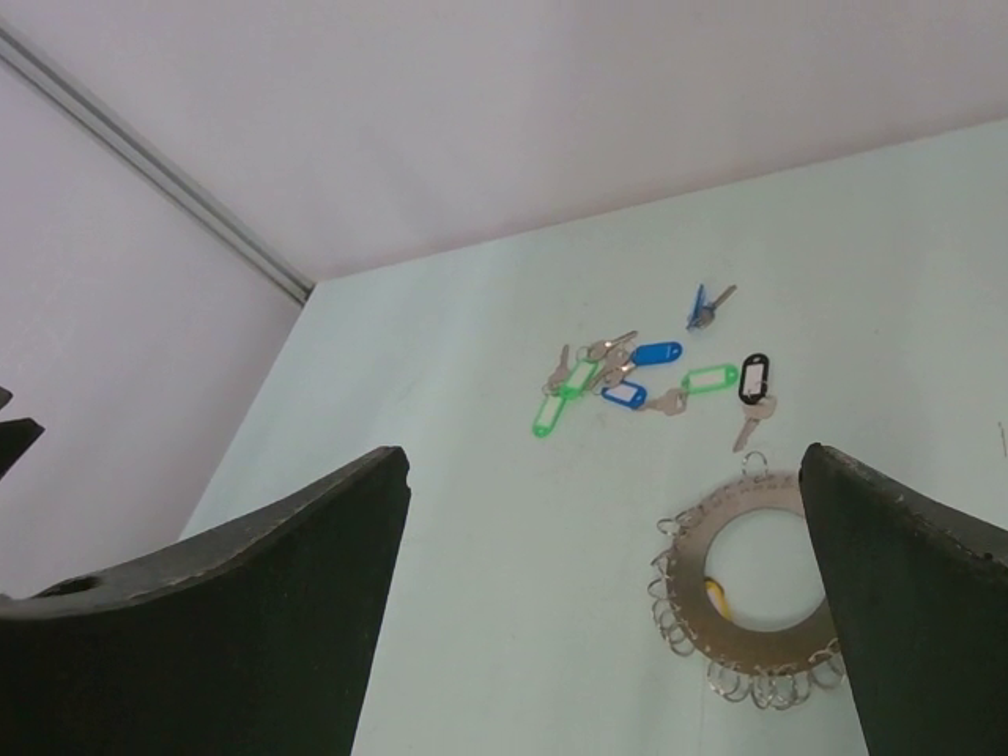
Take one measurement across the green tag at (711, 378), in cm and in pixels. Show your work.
Real size ≈ 4.7 cm
Endpoints: (682, 384), (737, 373)
Size in the image = √((737 - 682)² + (384 - 373)²) = 56 px
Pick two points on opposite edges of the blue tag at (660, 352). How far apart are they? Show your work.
Real size ≈ 4.8 cm
Endpoints: (631, 357), (683, 349)
Size in the image = √((683 - 631)² + (357 - 349)²) = 53 px
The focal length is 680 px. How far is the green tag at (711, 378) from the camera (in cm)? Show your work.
Depth = focal length · real size / size in the image = 680 · 4.7 / 56 = 57.1 cm
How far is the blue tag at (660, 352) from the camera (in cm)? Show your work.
Depth = focal length · real size / size in the image = 680 · 4.8 / 53 = 61.6 cm
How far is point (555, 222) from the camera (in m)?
0.80
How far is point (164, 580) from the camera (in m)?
0.07
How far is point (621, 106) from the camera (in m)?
0.66
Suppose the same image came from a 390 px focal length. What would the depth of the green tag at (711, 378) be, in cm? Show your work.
Depth = focal length · real size / size in the image = 390 · 4.7 / 56 = 32.7 cm
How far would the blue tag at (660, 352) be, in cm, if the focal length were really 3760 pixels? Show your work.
Depth = focal length · real size / size in the image = 3760 · 4.8 / 53 = 340.5 cm
